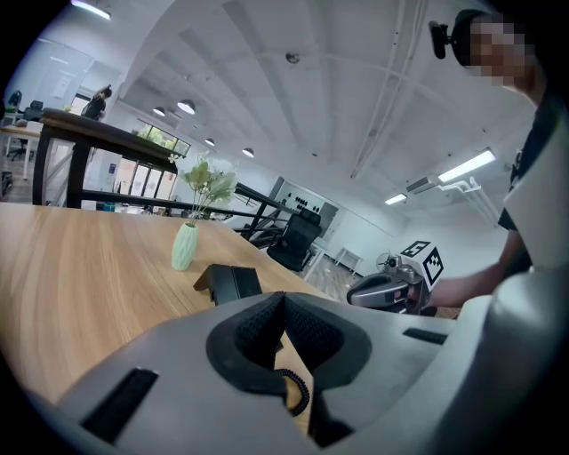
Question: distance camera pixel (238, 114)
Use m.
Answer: 3.81 metres.

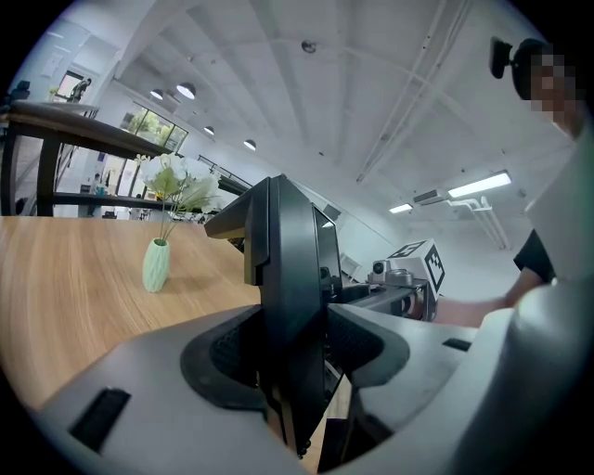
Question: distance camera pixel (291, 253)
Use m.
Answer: 0.10 metres.

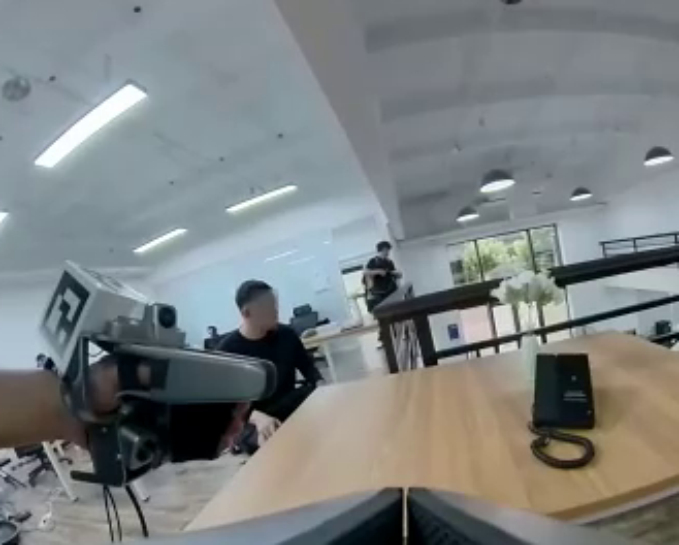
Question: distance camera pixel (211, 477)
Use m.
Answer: 2.21 metres.

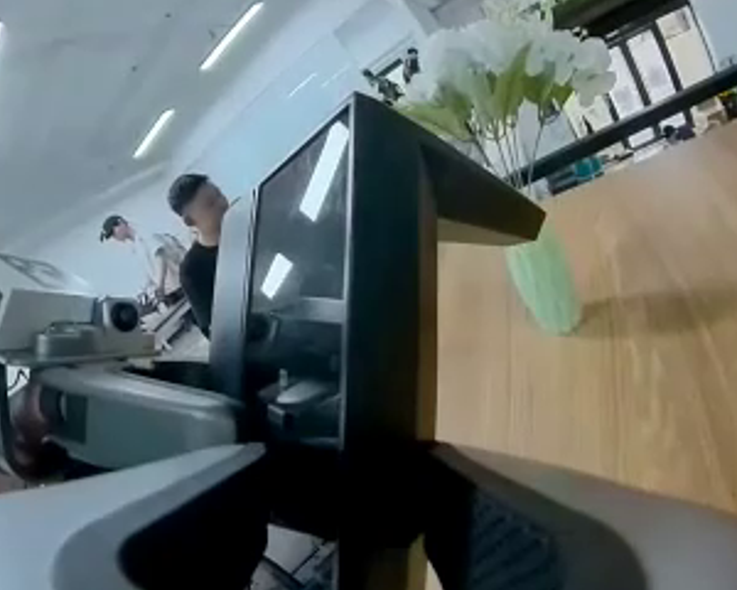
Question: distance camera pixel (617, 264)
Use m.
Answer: 0.37 metres.

